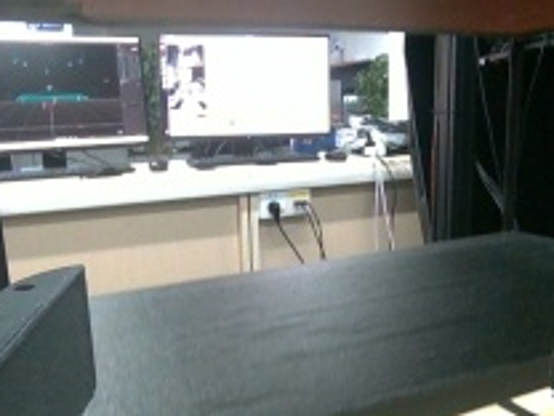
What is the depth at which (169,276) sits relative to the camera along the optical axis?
141.1 cm

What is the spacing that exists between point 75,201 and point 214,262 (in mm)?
372

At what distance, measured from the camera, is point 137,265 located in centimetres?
137.5

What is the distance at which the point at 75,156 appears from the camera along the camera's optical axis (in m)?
1.624

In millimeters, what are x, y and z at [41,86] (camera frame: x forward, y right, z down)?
(1567, -629, -321)

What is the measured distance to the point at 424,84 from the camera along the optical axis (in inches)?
54.30

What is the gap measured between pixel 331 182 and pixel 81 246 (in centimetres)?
66.8

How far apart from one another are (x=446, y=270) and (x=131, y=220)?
114.8 centimetres

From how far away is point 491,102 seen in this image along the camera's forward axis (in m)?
1.230

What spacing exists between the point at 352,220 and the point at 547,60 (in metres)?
0.688

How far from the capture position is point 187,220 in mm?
1416

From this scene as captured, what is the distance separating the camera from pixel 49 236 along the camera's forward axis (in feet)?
4.212

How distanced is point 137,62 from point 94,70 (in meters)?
0.118

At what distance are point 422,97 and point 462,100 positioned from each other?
17.1 centimetres

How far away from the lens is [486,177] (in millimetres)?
1290

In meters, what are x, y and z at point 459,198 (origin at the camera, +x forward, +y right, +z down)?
(1.299, 0.408, -0.019)

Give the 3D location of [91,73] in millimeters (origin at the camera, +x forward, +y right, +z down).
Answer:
(1603, -504, -364)

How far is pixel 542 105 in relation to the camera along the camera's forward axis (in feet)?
3.889
